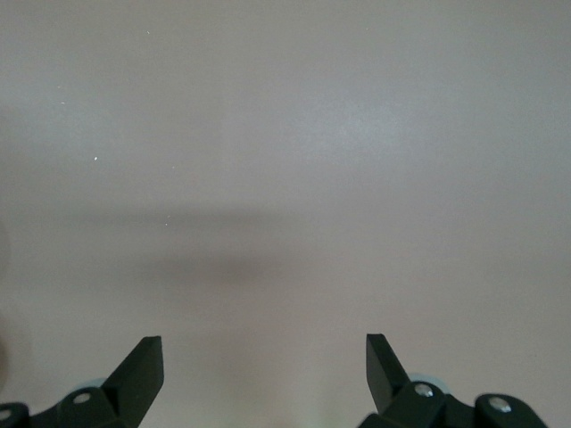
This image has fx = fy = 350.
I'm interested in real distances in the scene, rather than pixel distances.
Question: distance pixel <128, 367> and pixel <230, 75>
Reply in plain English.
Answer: roughly 20.3 inches

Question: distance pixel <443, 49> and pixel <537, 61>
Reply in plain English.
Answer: roughly 5.8 inches

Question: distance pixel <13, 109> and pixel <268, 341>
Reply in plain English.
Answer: roughly 23.1 inches

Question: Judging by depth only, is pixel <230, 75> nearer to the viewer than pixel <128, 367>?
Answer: no

